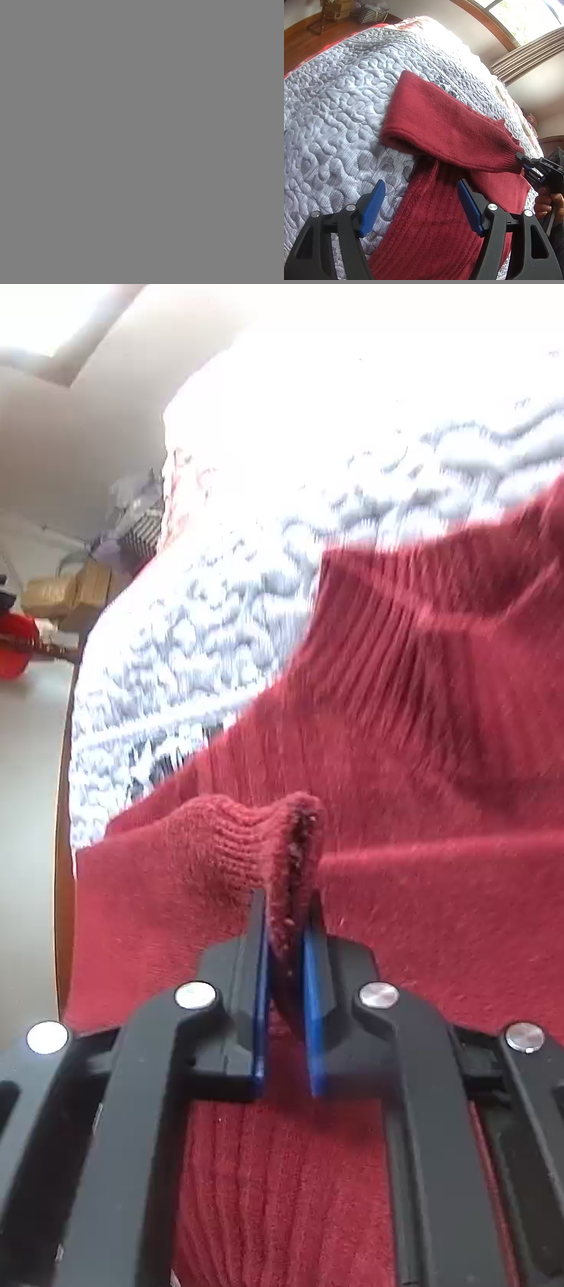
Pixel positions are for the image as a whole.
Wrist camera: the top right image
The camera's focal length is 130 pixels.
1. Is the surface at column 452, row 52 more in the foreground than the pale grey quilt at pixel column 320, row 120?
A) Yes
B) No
B) No
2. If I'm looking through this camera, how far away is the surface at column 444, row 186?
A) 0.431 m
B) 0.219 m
B) 0.219 m
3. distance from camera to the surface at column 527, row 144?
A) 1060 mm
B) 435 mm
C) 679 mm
B) 435 mm
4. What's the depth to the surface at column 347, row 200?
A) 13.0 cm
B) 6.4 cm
A) 13.0 cm
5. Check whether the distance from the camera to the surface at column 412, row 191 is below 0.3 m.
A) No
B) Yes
B) Yes
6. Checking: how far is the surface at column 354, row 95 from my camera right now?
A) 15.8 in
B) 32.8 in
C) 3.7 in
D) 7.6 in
D) 7.6 in
